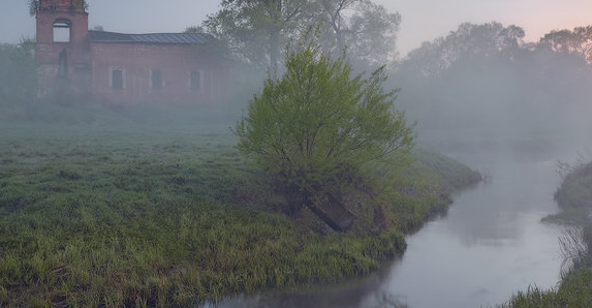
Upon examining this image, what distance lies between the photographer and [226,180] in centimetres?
1929

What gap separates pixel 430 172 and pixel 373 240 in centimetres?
1301

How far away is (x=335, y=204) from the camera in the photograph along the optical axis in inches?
709

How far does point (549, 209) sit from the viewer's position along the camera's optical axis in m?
23.8

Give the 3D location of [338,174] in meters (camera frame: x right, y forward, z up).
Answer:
(1.22, 17.59, -0.60)

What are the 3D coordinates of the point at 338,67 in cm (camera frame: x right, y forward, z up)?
(115, 1676, 235)

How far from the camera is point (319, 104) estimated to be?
1653 cm

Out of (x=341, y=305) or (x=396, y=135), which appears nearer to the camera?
(x=341, y=305)

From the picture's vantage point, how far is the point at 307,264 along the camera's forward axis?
14785mm

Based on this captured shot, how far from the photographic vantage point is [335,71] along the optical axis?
674 inches

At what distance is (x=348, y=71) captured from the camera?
54.2ft

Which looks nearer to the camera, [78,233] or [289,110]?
[78,233]

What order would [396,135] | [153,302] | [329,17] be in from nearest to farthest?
[153,302] < [396,135] < [329,17]

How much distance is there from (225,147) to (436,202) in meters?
9.35

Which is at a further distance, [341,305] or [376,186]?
[376,186]

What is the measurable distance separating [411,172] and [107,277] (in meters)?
17.7

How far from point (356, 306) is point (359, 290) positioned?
3.38 ft

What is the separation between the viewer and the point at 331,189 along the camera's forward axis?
1772 cm

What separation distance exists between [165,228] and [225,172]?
530cm

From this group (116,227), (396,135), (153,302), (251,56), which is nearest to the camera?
(153,302)

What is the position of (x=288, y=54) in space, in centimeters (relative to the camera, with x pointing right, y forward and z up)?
(-22, 1732, 281)

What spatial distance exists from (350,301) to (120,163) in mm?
10665

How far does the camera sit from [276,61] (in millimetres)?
36737
